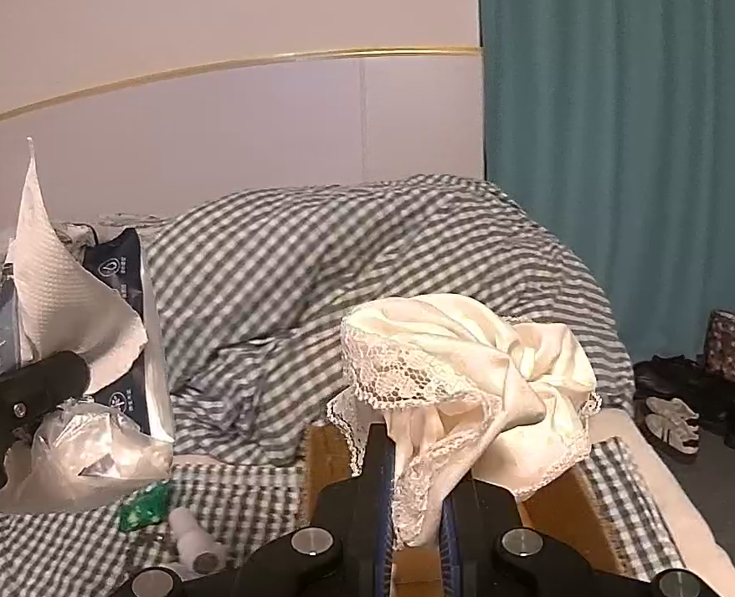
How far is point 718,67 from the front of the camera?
1266 millimetres

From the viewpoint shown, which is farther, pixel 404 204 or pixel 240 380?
pixel 404 204

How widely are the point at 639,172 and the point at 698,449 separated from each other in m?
0.889

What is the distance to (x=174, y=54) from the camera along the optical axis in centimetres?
128.5

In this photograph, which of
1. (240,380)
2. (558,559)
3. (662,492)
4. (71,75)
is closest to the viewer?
(558,559)

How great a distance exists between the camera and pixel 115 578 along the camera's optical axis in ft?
1.546

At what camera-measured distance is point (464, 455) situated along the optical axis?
10.6 cm

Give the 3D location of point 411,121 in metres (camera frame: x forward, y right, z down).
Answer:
(1.344, 0.113, -0.479)

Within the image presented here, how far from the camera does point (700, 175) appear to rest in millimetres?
1414

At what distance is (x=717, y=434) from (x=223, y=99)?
1.850m

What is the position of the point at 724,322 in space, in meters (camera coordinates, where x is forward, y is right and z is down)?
(1.586, 1.315, 0.086)

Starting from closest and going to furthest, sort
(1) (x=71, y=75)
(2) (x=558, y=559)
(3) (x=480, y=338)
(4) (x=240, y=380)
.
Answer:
1. (2) (x=558, y=559)
2. (3) (x=480, y=338)
3. (4) (x=240, y=380)
4. (1) (x=71, y=75)

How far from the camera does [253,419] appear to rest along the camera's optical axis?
63.3 centimetres

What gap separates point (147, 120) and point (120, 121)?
9.2cm

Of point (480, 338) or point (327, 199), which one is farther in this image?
point (327, 199)

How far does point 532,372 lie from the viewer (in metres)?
0.126

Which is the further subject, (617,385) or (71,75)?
(71,75)

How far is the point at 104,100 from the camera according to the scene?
1.328 metres

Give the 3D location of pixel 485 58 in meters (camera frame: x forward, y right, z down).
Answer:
(1.288, 0.314, -0.663)

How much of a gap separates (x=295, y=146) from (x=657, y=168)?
1.120 metres

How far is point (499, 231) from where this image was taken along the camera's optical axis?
72.1 cm

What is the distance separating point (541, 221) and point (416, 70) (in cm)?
58.2

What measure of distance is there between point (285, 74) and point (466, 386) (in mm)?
1368
